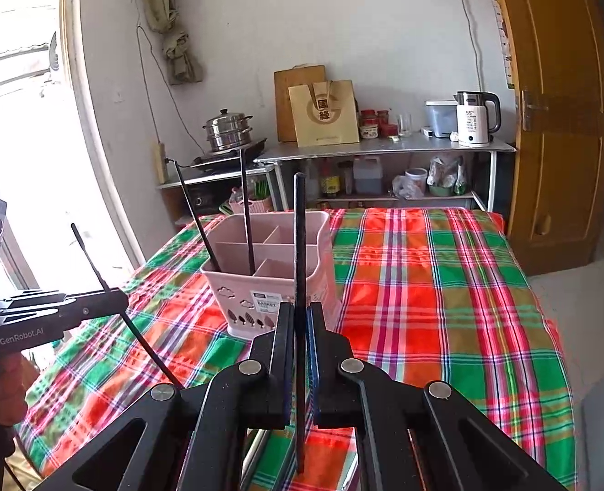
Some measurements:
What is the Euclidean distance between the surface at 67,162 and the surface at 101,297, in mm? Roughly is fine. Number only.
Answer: 1771
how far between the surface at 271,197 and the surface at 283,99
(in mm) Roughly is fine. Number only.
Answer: 628
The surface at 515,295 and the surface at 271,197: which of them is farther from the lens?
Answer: surface at 271,197
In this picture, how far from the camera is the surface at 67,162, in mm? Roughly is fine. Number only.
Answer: 1236
